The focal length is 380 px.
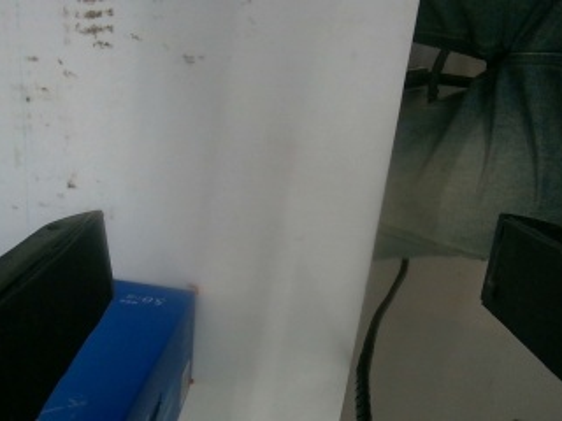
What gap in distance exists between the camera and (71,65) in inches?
11.36

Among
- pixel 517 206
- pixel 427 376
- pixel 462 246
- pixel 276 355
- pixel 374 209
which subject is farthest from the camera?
pixel 427 376

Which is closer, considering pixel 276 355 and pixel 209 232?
pixel 209 232

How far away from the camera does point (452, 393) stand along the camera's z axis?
3.821 ft

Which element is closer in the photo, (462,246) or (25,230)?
(25,230)

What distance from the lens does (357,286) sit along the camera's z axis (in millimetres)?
324

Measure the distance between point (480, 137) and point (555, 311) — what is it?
394 millimetres

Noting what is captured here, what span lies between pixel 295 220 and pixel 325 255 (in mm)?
39

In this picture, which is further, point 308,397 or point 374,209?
point 308,397

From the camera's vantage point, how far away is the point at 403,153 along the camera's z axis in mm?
446

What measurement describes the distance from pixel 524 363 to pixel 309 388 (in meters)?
1.07

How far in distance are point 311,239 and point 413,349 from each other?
3.179 ft

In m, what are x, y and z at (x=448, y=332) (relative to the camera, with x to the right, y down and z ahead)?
(0.477, 0.349, 1.113)

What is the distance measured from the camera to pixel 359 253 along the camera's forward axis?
31.7 centimetres

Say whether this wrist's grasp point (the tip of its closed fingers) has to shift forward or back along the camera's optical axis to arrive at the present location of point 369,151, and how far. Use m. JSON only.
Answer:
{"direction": "forward", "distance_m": 0.185}

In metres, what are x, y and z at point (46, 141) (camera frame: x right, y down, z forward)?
(-0.194, -0.057, 0.303)

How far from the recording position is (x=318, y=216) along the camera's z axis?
12.26 inches

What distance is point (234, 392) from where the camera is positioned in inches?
13.87

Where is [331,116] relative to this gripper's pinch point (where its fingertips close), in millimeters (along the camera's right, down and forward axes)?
(35, -79, 179)

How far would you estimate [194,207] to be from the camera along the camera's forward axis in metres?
0.31

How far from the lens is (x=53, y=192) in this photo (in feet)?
1.03

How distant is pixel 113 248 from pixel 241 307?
123mm

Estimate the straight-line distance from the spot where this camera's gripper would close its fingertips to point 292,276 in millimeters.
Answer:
215

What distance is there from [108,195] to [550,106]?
1.422 ft

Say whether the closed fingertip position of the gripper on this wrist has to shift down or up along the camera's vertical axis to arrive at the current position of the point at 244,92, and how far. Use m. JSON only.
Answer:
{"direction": "up", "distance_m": 0.098}

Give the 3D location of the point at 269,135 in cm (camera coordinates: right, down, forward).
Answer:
(-0.9, -5.8, 29.7)

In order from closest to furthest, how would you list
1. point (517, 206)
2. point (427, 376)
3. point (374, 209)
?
point (374, 209), point (517, 206), point (427, 376)
